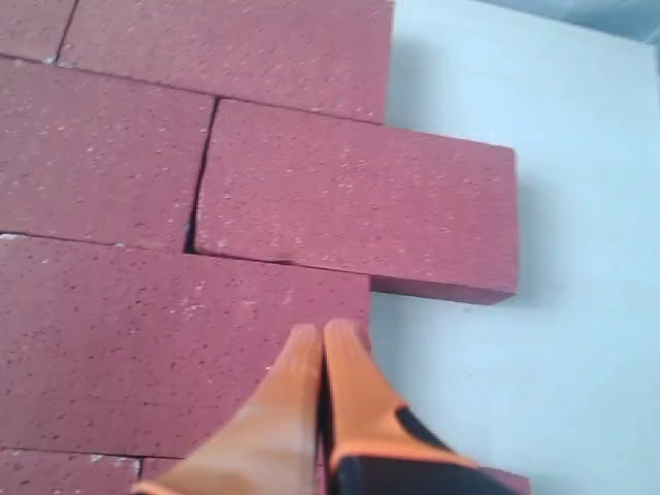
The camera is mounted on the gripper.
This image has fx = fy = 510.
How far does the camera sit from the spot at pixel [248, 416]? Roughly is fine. It's about 0.08 m away.
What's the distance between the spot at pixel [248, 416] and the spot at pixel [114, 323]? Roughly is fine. Roughly 0.27 m.
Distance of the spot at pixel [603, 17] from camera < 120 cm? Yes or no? Yes
